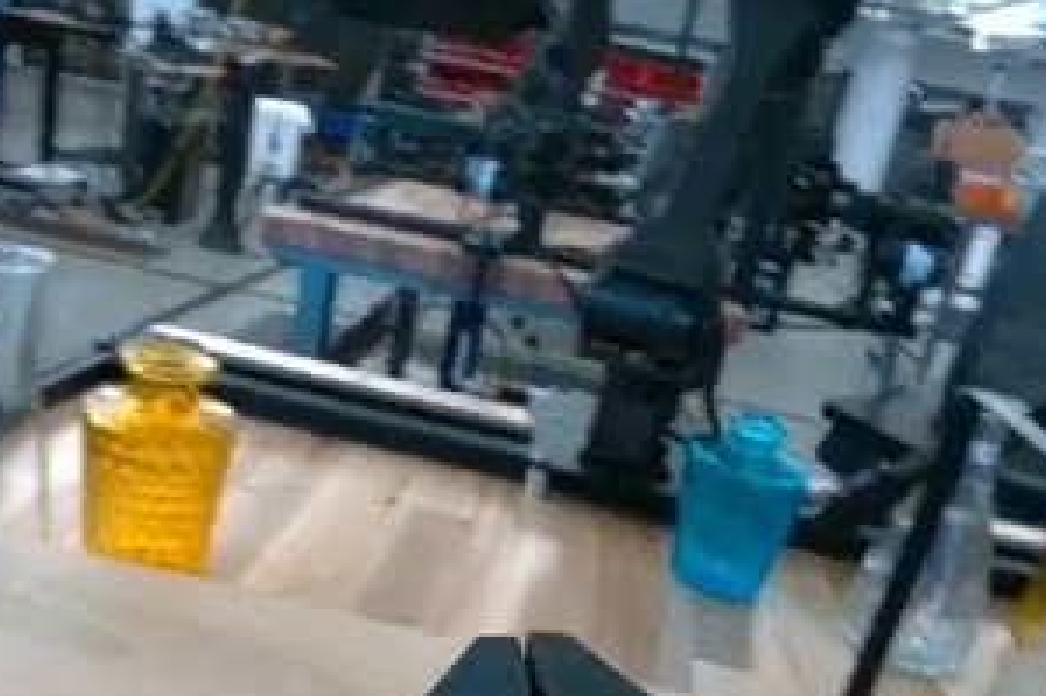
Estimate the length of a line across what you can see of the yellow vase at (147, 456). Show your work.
Physical span ≈ 6.6 cm
Endpoints: (85, 456), (229, 456)
Apparent span = 229 − 85 = 144 px
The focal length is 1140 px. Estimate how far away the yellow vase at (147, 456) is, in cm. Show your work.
Depth = focal length × physical span ÷ apparent span = 1140 × 6.6 ÷ 144 = 52.2 cm
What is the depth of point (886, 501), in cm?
74.7
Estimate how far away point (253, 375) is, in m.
0.85
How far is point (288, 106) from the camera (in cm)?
419.5
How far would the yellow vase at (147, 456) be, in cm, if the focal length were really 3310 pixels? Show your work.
Depth = focal length × physical span ÷ apparent span = 3310 × 6.6 ÷ 144 = 151.7 cm
